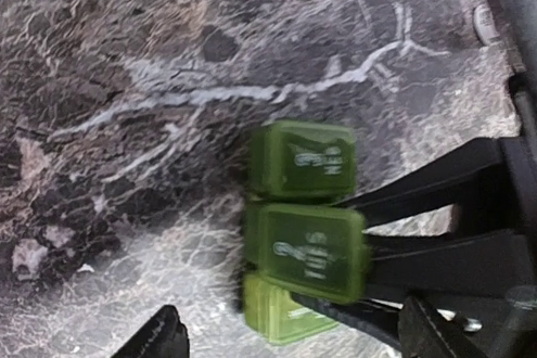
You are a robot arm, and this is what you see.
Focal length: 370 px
The end effector points straight at the green pill box at pixel (302, 161) after shifting 3 mm to the right and 20 mm up.
